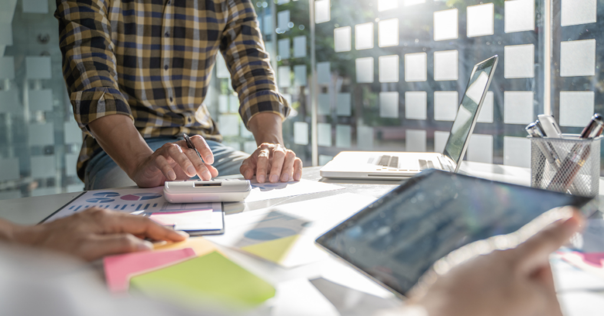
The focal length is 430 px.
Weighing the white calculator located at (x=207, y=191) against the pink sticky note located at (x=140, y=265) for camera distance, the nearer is the pink sticky note.
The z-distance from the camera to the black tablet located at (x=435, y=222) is 33 centimeters.
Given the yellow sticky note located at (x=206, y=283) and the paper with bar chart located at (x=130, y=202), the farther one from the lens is the paper with bar chart.
